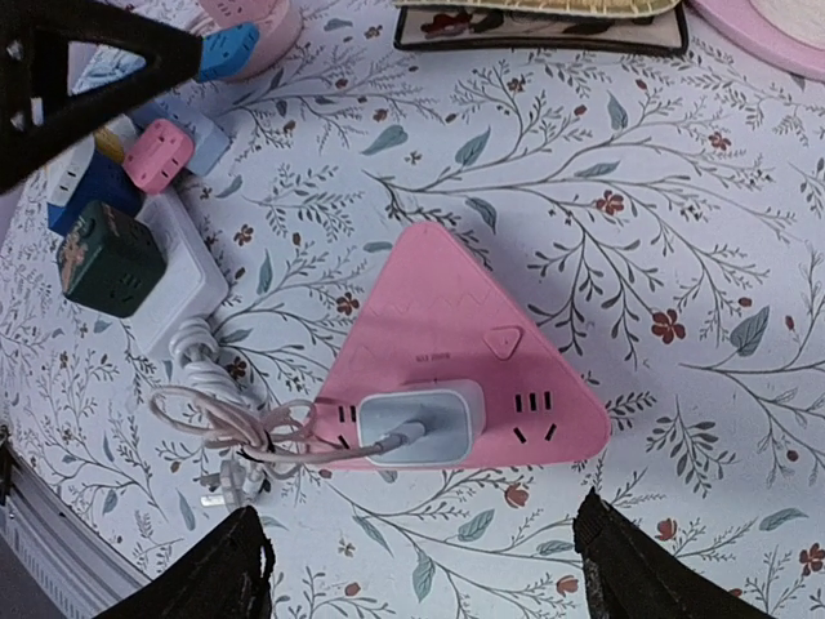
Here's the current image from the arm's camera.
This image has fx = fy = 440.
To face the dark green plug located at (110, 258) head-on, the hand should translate 19 centimeters left and 2 centimeters up.
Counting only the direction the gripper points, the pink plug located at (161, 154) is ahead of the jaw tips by 25 centimeters.
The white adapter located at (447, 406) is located 6 centimeters from the end effector's fingertips.
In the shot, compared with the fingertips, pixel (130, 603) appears lower.
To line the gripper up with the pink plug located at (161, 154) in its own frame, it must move 7 centimeters up.
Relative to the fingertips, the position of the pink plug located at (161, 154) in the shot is higher.
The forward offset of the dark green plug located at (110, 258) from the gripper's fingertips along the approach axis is 16 centimeters.
